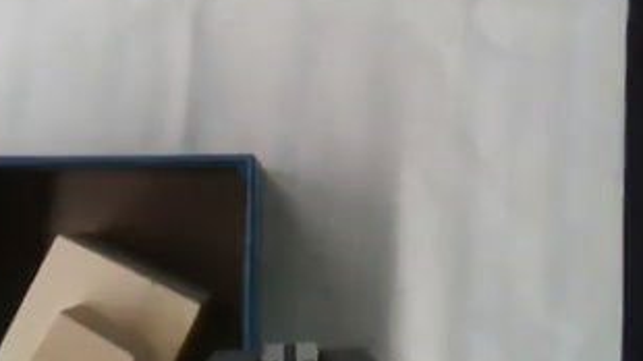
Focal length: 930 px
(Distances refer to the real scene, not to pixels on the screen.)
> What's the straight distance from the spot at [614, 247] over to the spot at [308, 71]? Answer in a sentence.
The 3D distance between the spot at [614, 247] and the spot at [308, 71] comes to 15.2 cm.
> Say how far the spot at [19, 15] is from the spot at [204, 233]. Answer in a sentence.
As the crow flies, the spot at [19, 15] to the spot at [204, 233] is 12.6 cm.
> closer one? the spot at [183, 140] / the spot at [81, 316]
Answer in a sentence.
Between the spot at [183, 140] and the spot at [81, 316], the one closer to the camera is the spot at [81, 316].
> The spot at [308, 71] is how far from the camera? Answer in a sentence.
The camera sees the spot at [308, 71] at a depth of 40.8 cm.
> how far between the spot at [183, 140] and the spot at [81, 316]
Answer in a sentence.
The distance from the spot at [183, 140] to the spot at [81, 316] is 10.3 cm.
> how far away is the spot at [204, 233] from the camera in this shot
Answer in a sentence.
As far as I can tell, the spot at [204, 233] is 40.2 cm from the camera.
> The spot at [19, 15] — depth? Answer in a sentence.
The distance from the camera to the spot at [19, 15] is 40.6 cm.
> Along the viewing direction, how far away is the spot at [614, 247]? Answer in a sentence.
The spot at [614, 247] appears at a camera distance of 40.8 cm.
